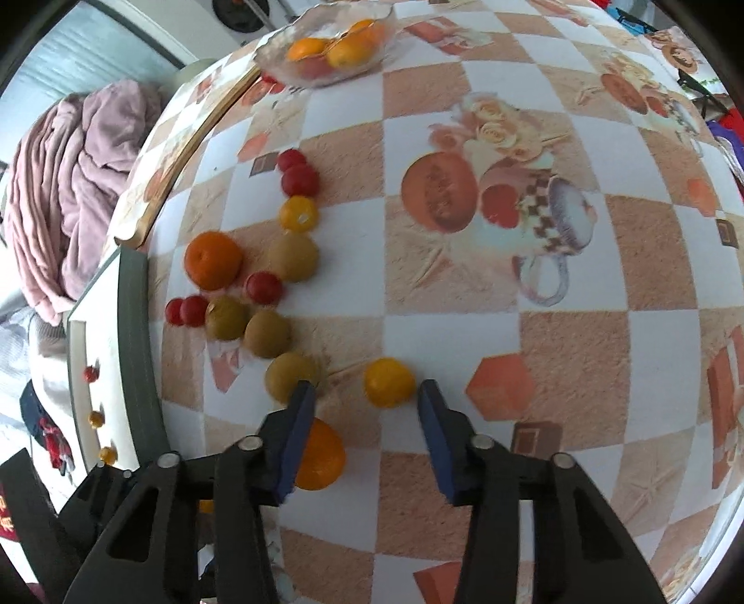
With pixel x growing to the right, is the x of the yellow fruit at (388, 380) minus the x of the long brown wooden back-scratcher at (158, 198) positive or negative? Positive.
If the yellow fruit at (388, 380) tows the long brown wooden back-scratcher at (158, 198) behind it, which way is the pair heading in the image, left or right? Right.
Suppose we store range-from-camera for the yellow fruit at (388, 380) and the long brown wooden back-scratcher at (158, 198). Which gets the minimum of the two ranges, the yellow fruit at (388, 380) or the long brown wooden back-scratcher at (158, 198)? The yellow fruit.
